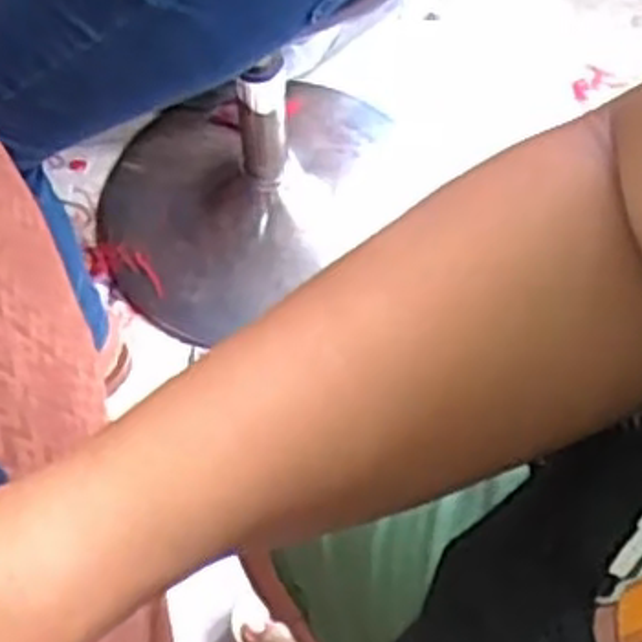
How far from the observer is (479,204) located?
32.4cm

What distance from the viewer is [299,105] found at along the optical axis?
4.344 ft

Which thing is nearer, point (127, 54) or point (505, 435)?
point (505, 435)

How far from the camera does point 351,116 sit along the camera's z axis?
1.377 meters

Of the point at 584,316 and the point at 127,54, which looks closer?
the point at 584,316

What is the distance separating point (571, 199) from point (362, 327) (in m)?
0.070

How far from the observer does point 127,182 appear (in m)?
1.395

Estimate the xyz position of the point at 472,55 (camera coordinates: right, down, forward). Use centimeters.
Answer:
(20.3, -35.7, 149.1)

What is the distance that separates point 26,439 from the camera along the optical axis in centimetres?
43.5

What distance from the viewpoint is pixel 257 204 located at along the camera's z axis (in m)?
1.187

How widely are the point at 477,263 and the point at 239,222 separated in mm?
897

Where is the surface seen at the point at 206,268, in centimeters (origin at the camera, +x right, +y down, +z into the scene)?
(-12.4, -5.7, 119.8)

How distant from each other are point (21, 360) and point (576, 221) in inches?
10.21

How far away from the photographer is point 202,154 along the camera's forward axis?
133.7cm

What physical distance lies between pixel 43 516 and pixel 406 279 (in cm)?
11.5

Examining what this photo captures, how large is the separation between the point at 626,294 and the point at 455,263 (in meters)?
0.049

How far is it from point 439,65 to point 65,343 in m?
1.036

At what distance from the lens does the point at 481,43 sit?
4.909 ft

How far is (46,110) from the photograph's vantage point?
74.5cm

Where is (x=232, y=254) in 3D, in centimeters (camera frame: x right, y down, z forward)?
(-9.5, -7.3, 119.0)
